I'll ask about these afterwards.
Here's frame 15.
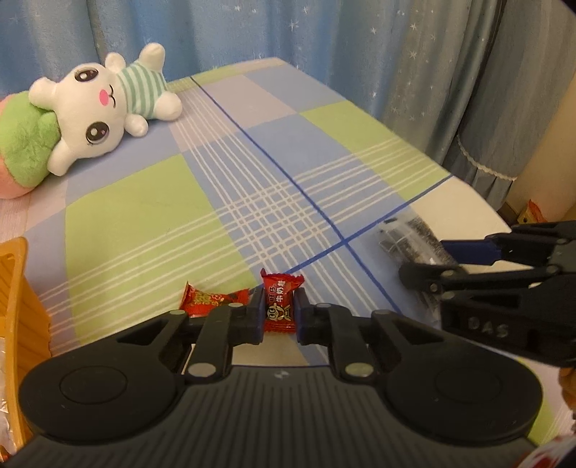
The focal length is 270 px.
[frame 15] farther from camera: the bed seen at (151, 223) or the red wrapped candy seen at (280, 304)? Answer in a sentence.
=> The bed lies farther out.
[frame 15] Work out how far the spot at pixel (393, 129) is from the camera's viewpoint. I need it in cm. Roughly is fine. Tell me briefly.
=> About 101 cm from the camera.
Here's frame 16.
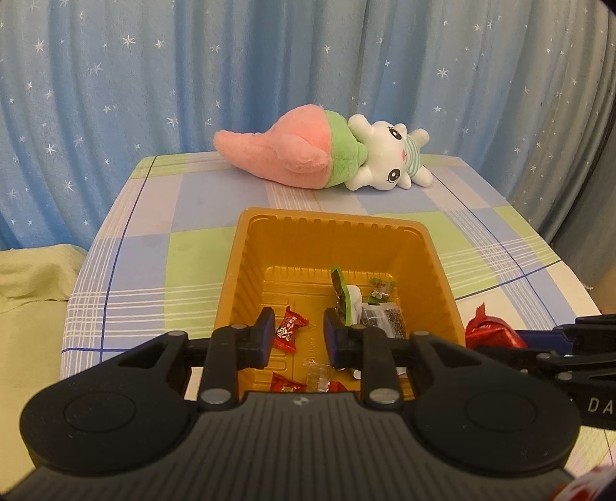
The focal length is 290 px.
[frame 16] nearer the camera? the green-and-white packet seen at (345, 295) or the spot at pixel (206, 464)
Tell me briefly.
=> The spot at pixel (206, 464).
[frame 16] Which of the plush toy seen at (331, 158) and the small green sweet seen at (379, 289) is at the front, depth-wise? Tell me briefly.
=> Going with the small green sweet.
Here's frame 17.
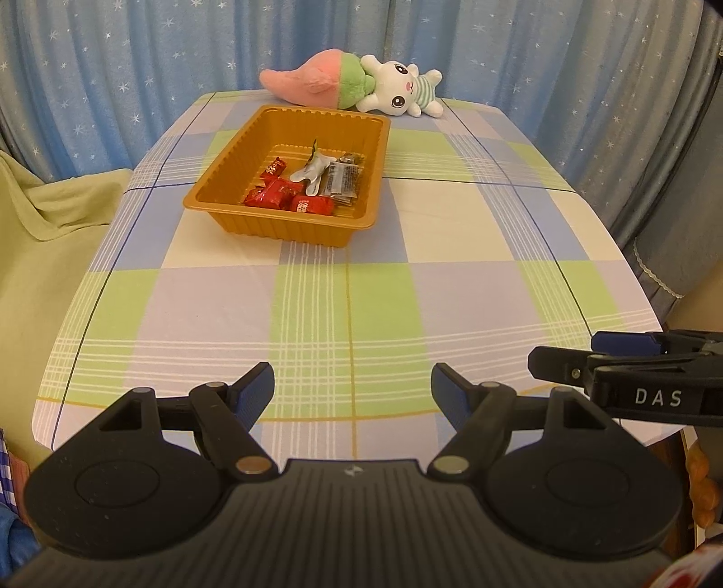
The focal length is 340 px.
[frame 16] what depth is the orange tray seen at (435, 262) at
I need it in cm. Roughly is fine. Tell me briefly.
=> Estimated at 27 cm.
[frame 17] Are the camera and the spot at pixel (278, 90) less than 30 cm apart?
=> No
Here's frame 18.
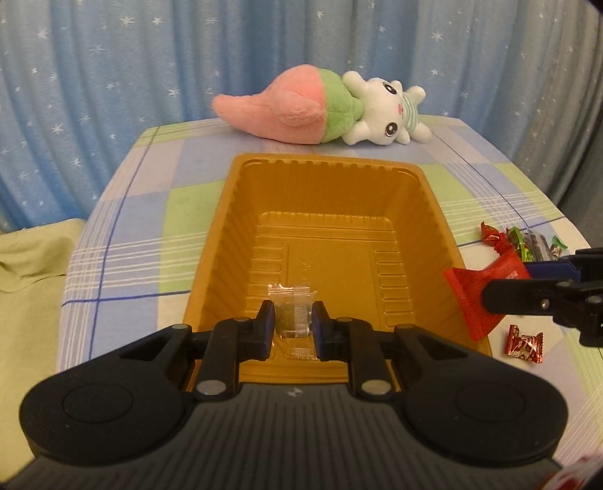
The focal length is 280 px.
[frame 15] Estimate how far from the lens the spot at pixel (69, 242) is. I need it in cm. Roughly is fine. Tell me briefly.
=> 20 cm or so.
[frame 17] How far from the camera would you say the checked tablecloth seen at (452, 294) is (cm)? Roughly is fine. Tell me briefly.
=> 36 cm or so.
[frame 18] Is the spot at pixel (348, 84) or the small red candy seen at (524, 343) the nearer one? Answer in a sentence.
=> The closer one is the small red candy seen at (524, 343).
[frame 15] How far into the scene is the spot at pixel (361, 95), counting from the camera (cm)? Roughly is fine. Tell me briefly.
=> Maybe 67 cm.
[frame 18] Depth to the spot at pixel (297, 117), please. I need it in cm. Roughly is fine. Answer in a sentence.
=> That's 36 cm.
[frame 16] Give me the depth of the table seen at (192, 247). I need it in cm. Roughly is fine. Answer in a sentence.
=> It's 35 cm away.
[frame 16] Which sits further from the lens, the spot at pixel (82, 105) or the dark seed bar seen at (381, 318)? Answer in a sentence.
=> The spot at pixel (82, 105), it's more distant.
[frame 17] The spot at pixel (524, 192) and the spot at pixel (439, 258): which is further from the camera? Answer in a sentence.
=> The spot at pixel (524, 192) sits farther back.
